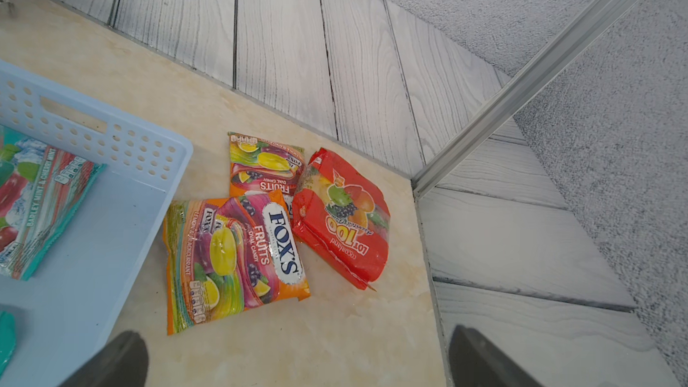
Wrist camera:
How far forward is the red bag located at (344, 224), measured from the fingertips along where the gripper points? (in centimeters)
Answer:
About 27 cm, forward only.
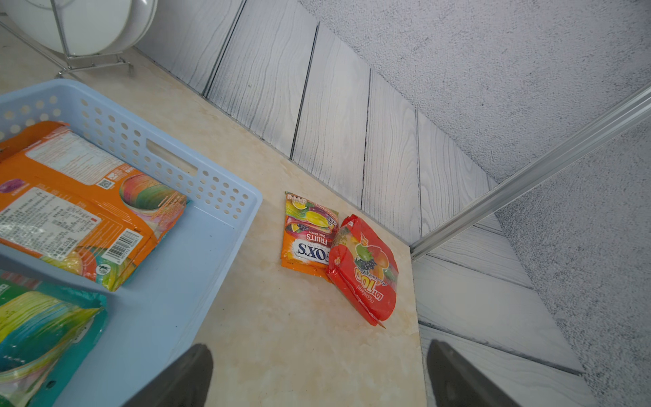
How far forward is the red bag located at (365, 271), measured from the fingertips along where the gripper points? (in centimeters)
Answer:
About 25 cm, forward only.
